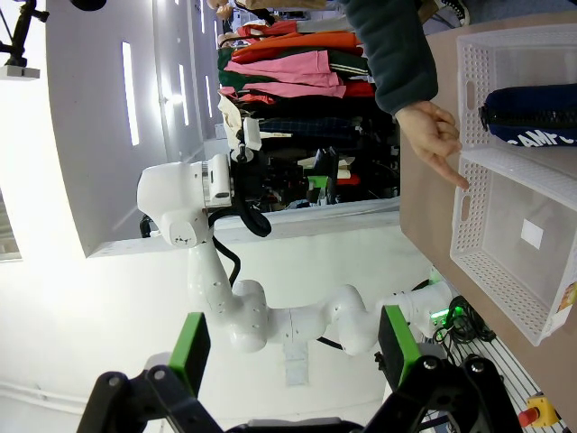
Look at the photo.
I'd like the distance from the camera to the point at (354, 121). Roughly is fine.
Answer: 1.8 meters
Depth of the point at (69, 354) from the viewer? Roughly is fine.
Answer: 2.1 meters
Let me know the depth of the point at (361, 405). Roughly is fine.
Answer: 2.4 meters
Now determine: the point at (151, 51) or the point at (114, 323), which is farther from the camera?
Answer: the point at (151, 51)
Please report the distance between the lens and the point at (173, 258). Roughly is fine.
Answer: 1.8 meters
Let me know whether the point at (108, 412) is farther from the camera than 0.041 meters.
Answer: yes
